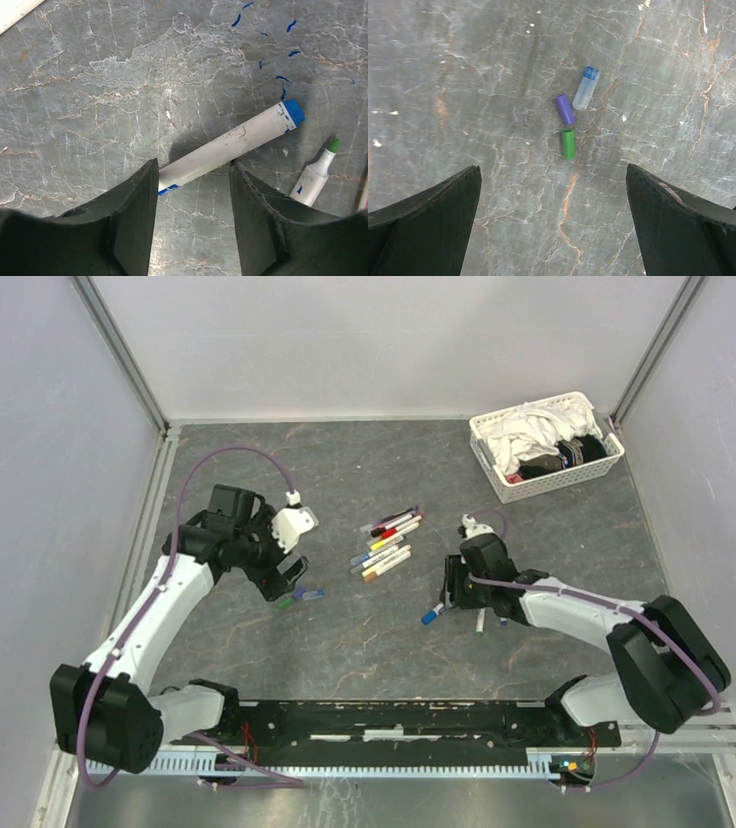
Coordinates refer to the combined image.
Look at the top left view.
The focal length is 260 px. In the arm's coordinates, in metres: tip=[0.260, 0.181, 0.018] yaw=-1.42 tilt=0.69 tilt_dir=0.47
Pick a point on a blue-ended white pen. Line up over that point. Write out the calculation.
Blue-ended white pen: at (232, 143)
Where the gripper would land: (194, 164)
Error right in the picture ≈ 0.021 m
Error up in the picture ≈ 0.014 m
Picture right, in the arm's axes = (cos(yaw), sin(yaw)) = (cos(-1.42), sin(-1.42)) = (0.150, -0.989)
Picture up, in the arm's axes = (-sin(yaw), cos(yaw)) = (0.989, 0.150)
Move = error right × picture right + error up × picture up = 0.021 × (0.150, -0.989) + 0.014 × (0.989, 0.150) = (0.017, -0.019) m
Goal = tip + move = (0.260, 0.181) + (0.017, -0.019) = (0.277, 0.162) m
Length of the move = √(0.017² + (-0.019)²) = 0.025 m
Lined up to begin with (within 0.02 m)? 0.025 ≥ 0.02, so no
